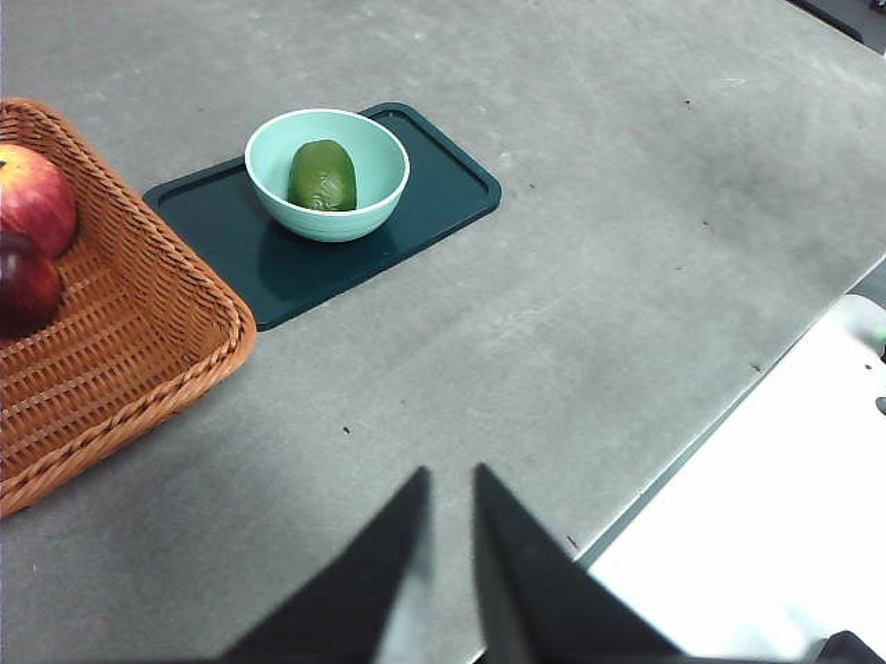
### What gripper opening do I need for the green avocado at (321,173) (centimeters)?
4.9

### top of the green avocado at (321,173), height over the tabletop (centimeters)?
4.9

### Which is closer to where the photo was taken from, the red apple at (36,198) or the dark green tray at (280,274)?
red apple

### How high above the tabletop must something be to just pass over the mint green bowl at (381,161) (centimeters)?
5.5

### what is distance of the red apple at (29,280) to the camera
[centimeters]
37.5

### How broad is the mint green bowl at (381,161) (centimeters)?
12.0

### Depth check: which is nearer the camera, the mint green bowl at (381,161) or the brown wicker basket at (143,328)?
brown wicker basket

